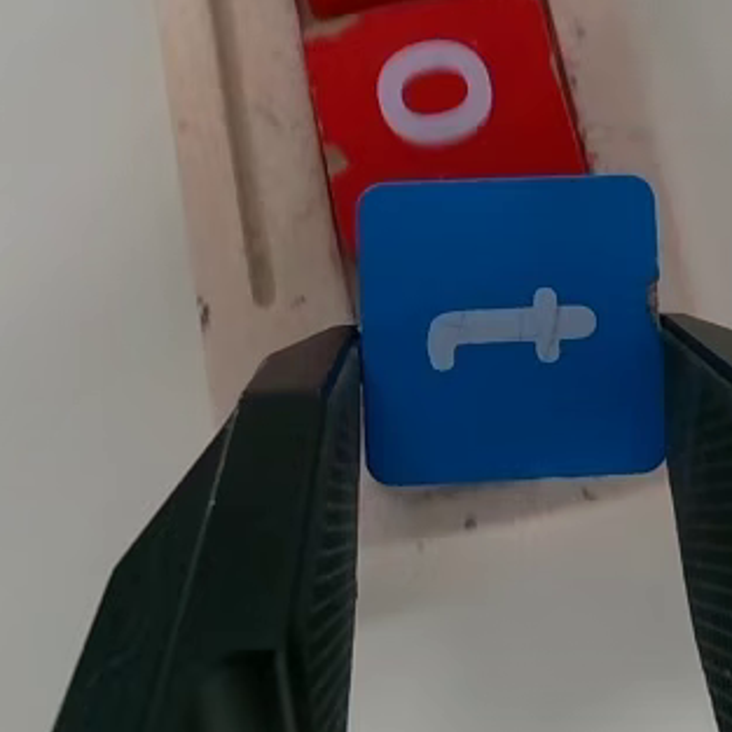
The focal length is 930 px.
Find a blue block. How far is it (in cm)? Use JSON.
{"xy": [510, 333], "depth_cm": 9.4}
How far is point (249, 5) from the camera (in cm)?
11.8
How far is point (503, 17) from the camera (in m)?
0.112
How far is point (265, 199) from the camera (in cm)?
11.3
